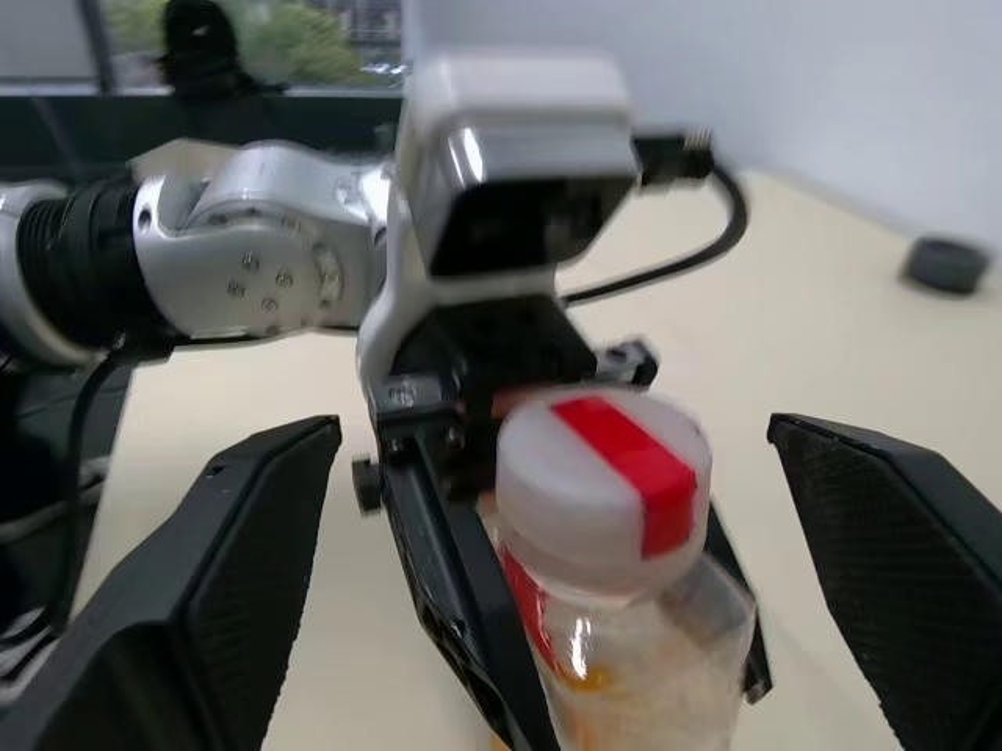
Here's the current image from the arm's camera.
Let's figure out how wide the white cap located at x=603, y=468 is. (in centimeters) 3.4 cm
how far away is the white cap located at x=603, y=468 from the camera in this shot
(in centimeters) 9.6 cm
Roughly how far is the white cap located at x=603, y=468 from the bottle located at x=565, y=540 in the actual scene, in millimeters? 12 mm
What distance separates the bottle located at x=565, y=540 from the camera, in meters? 0.094 m
